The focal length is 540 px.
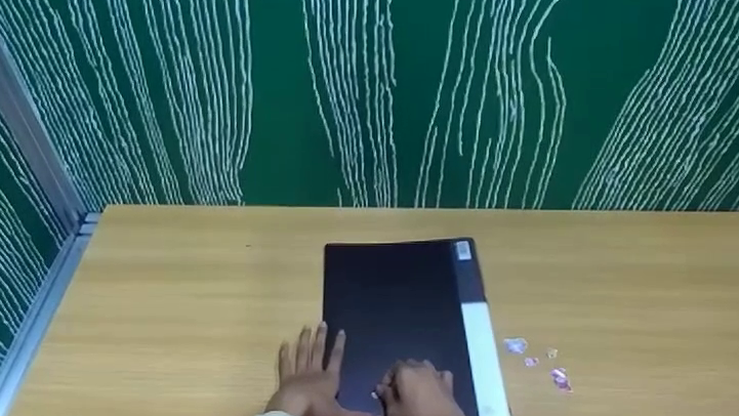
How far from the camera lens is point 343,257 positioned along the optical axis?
0.88 m

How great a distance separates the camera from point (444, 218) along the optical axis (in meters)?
0.93

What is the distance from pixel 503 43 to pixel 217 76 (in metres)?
0.39

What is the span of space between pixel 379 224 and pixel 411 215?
0.186 feet

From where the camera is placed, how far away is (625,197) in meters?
0.95

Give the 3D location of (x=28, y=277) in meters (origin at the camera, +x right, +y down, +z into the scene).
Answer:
(-0.566, 0.113, 0.831)

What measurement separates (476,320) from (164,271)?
0.48 metres

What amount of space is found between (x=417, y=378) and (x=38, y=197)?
69.5 cm

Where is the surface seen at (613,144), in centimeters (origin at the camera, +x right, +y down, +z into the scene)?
(36.0, -9.2, 86.8)

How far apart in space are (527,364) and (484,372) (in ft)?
0.22

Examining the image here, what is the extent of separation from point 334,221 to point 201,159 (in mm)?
246

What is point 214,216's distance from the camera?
3.078 feet

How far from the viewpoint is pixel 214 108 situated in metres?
0.80

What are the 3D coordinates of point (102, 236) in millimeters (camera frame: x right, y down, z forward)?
(-459, 47, 883)

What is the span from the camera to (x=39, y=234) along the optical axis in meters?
0.89

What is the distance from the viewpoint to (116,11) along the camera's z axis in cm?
69.3

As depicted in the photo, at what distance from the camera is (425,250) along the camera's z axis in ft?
2.92

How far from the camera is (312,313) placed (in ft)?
2.56
